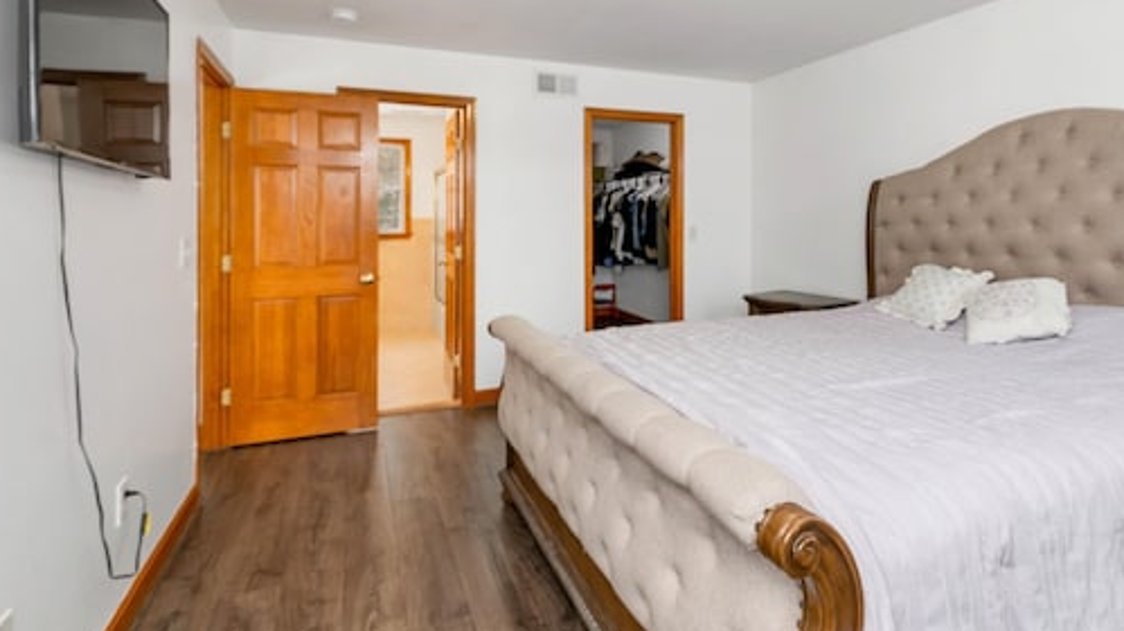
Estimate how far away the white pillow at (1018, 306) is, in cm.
250.6
